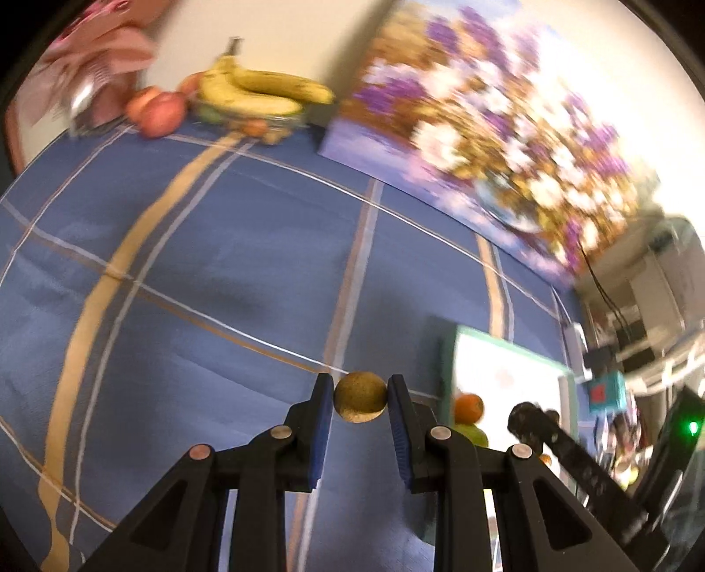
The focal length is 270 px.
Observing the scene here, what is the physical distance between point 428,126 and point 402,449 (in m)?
0.388

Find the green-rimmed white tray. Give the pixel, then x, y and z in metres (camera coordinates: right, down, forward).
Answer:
(507,352), at (0.196, 0.056, 0.309)

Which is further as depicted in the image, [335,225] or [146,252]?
[335,225]

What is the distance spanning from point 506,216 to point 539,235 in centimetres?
8.6

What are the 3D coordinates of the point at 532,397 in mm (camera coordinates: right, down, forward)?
(253, 128, 315)

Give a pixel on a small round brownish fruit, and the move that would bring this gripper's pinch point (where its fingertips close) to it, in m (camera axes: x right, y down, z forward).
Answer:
(360, 397), offset (0.002, 0.005, -0.012)

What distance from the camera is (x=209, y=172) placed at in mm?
262

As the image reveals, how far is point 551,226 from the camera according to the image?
1.264ft

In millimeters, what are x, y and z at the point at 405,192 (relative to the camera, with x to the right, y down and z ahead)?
(76, -182, 388)

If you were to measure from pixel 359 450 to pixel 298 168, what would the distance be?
0.335 meters

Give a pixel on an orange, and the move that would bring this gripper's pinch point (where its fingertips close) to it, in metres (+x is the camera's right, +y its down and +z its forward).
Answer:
(468,407), offset (0.109, 0.061, 0.104)

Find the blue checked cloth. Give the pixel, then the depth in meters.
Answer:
(220,273), 0.224 meters

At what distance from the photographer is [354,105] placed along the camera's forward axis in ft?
0.962

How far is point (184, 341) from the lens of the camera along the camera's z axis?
18.7cm

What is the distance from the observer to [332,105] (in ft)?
1.169

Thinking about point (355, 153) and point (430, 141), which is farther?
point (355, 153)

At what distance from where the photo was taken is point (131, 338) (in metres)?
0.166

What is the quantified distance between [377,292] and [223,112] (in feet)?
1.106

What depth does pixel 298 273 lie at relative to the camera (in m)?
0.256

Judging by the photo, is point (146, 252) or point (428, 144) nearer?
point (146, 252)

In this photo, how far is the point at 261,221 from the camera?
264mm
